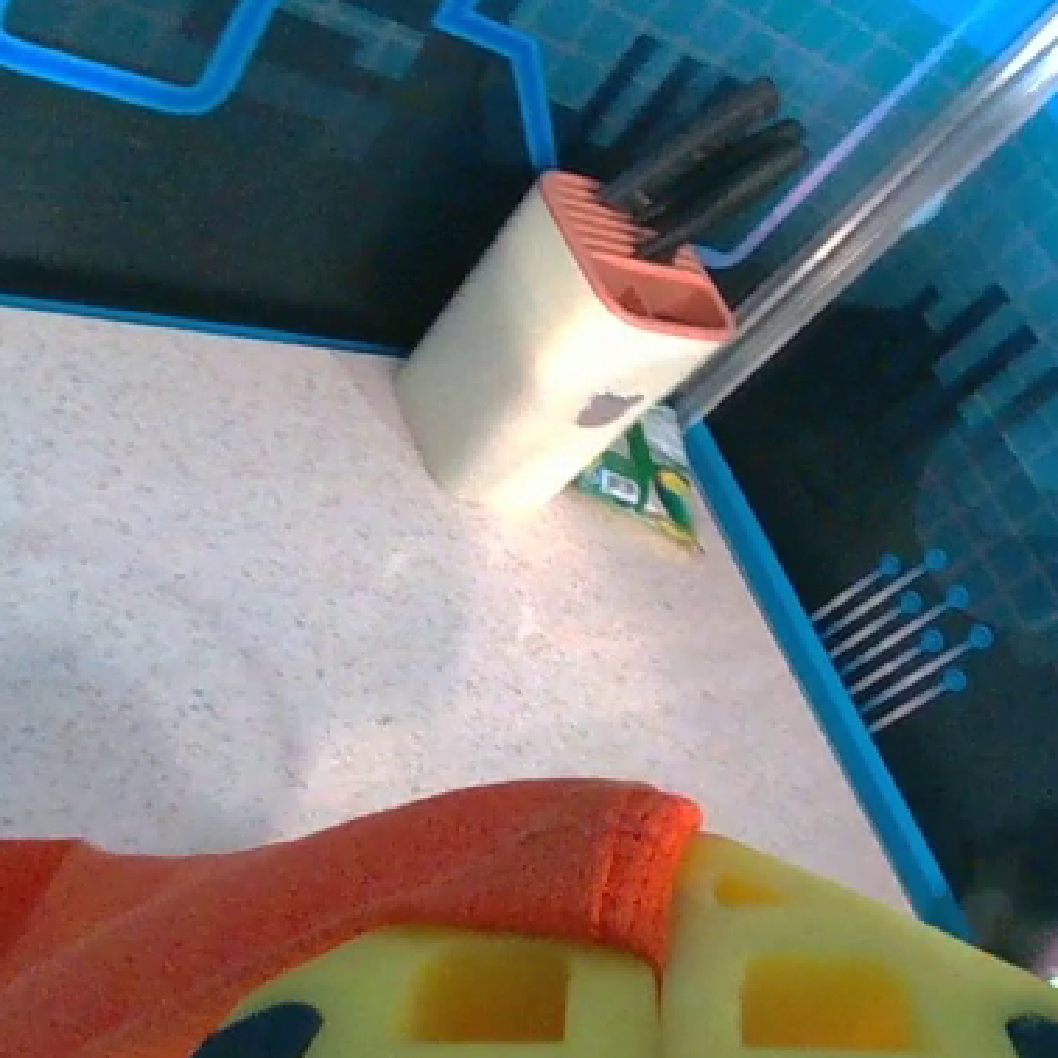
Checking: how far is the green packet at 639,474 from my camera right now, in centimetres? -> About 88.9 centimetres.
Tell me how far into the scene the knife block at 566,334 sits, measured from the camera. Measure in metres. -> Around 0.670 metres.
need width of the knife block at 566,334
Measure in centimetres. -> Probably around 14.7 centimetres.
